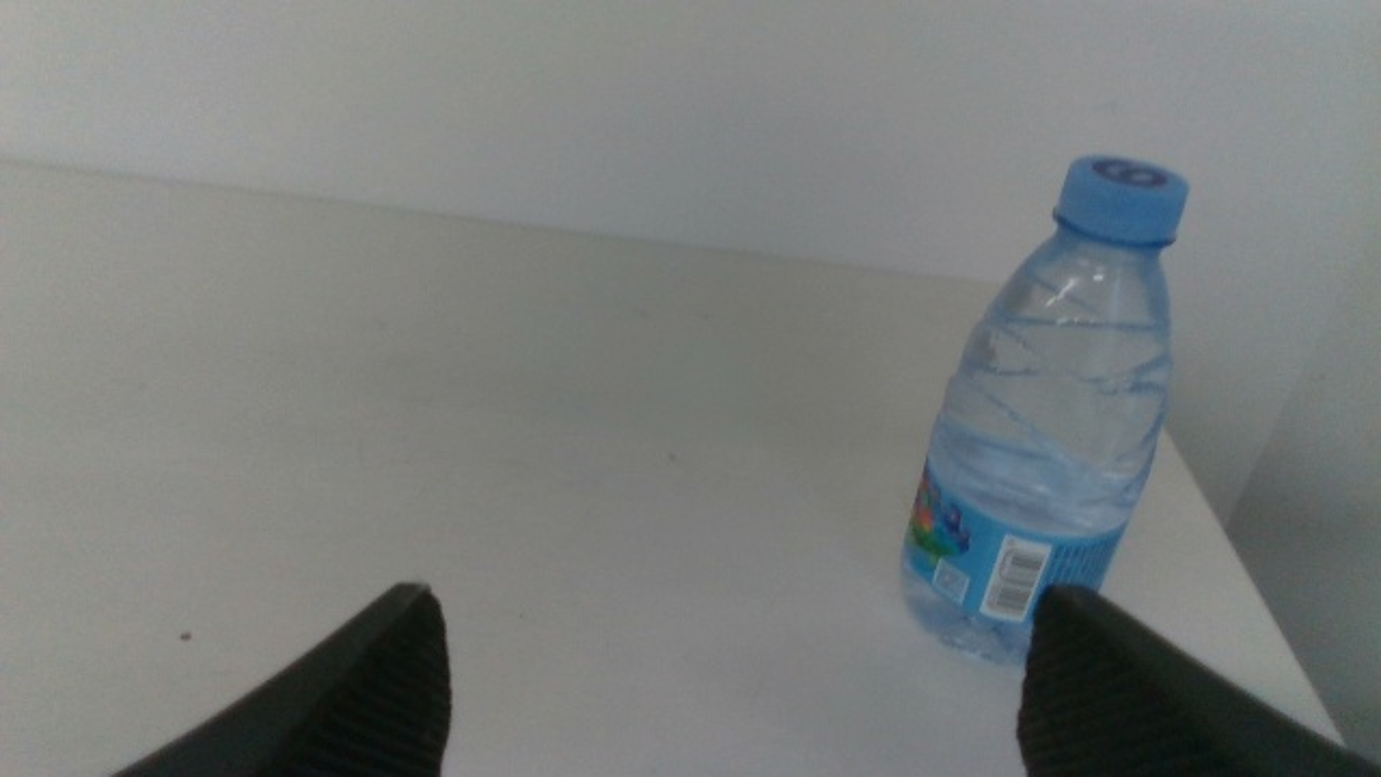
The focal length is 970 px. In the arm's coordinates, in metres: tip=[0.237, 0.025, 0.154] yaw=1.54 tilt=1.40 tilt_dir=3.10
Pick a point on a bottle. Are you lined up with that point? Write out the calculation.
Bottle: pixel (1051, 413)
Spot straight below the gripper: below the picture
Error right in the picture: about 0.103 m
Error up in the picture: about 0.155 m
Picture right, in the arm's axes = (cos(yaw), sin(yaw)) = (cos(1.54), sin(1.54)) = (0.031, 1.000)
Picture up, in the arm's axes = (-sin(yaw), cos(yaw)) = (-1.000, 0.031)
Move = error right * picture right + error up * picture up = 0.103 * (0.031, 1.000) + 0.155 * (-1.000, 0.031) = (-0.152, 0.108) m
New position = tip + move = (0.237, 0.025) + (-0.152, 0.108) = (0.085, 0.133) m
Distance to move = sqrt((-0.152)^2 + 0.108^2) = 0.186 m
Lined up (within 0.02 m)? 0.186 >= 0.02, so no
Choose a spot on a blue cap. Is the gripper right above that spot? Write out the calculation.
Blue cap: pixel (1125, 195)
Spot straight below the gripper: below the picture
Error right in the picture: about 0.105 m
Error up in the picture: about 0.159 m
Picture right, in the arm's axes = (cos(yaw), sin(yaw)) = (cos(1.54), sin(1.54)) = (0.031, 1.000)
Picture up, in the arm's axes = (-sin(yaw), cos(yaw)) = (-1.000, 0.031)
Move = error right * picture right + error up * picture up = 0.105 * (0.031, 1.000) + 0.159 * (-1.000, 0.031) = (-0.156, 0.110) m
New position = tip + move = (0.237, 0.025) + (-0.156, 0.110) = (0.081, 0.135) m
Distance to move = sqrt((-0.156)^2 + 0.110^2) = 0.191 m
Lined up (within 0.02 m)? 0.191 >= 0.02, so no
